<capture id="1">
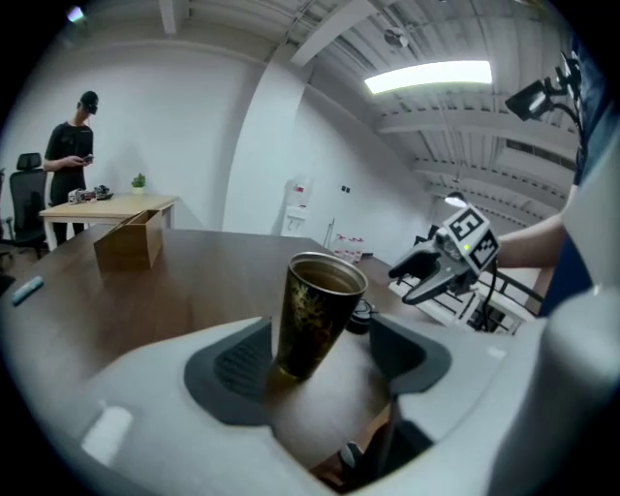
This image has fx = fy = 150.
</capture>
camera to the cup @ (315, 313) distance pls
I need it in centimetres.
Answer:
12 cm or so.
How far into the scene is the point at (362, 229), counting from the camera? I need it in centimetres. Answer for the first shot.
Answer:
Roughly 299 cm from the viewpoint.
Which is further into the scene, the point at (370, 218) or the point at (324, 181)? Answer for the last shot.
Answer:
Looks like the point at (370, 218).
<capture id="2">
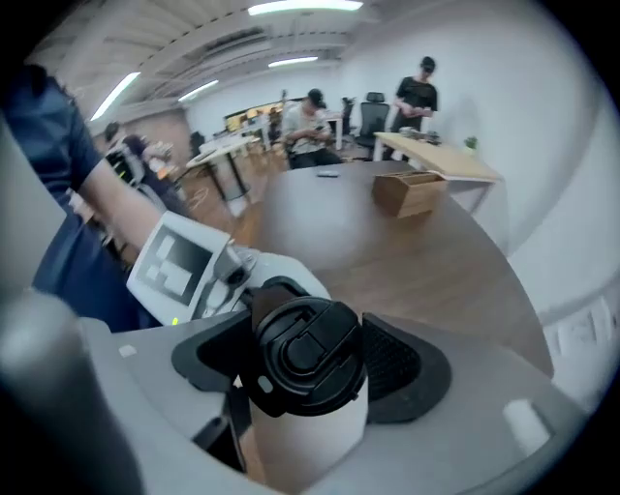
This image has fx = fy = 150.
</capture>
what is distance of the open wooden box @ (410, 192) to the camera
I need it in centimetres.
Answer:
Approximately 34 cm.
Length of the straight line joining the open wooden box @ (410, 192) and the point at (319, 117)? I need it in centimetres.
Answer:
roughly 147 cm
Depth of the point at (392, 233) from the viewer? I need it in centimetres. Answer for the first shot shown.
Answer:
I'd estimate 368 cm.
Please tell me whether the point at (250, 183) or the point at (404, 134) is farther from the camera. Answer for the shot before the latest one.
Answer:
The point at (404, 134), by depth.
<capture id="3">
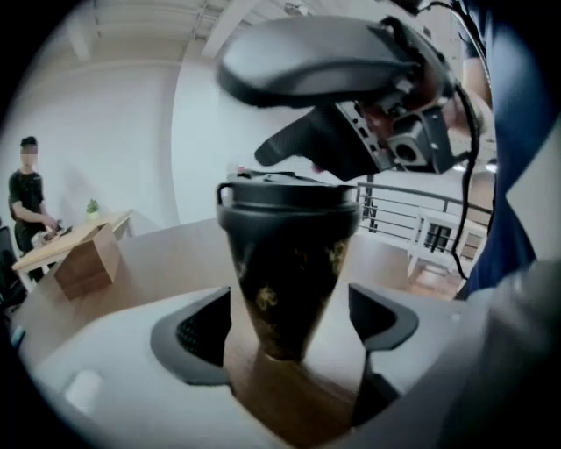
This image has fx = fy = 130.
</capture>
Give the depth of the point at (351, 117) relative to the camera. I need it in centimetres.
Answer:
Estimated at 11 cm.
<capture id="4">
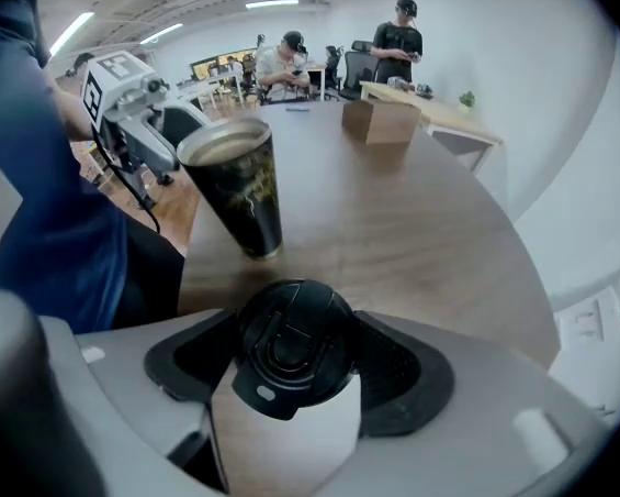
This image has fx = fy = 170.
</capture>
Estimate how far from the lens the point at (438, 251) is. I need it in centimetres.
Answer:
Close to 25 cm.
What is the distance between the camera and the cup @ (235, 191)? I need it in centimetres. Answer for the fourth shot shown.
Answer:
Around 12 cm.
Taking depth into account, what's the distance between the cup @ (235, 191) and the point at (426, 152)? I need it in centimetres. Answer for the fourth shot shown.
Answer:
Somewhere around 58 cm.
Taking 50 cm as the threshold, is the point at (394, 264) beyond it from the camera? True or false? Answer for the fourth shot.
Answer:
false
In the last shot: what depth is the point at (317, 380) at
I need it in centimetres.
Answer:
It's roughly 9 cm from the lens.
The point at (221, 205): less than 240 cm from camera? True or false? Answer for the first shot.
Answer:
true
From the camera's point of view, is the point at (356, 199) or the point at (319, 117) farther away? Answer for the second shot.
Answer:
The point at (319, 117) sits farther back.
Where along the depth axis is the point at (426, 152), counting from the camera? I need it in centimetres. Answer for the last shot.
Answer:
Somewhere near 42 cm.
